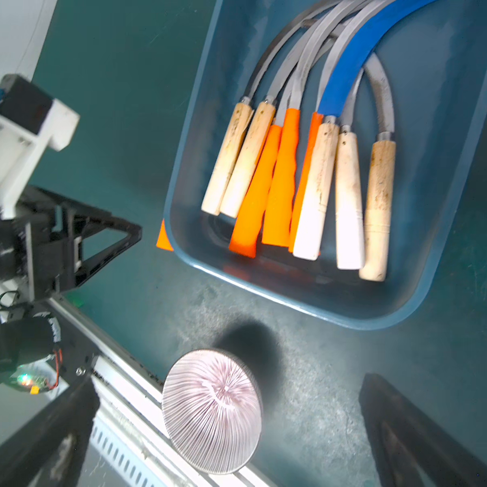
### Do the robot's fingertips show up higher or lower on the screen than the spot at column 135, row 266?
lower

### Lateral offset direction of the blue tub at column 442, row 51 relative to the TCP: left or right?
right

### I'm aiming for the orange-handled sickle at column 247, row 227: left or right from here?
right

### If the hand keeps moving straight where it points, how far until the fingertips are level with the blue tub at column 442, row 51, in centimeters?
25.9 centimeters

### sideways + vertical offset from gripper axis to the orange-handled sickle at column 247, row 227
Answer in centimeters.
2.9 centimeters to the right; 4.0 centimeters down

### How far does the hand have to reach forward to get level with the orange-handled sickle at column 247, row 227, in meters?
0.224 meters

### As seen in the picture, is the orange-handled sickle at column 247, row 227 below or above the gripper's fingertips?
above

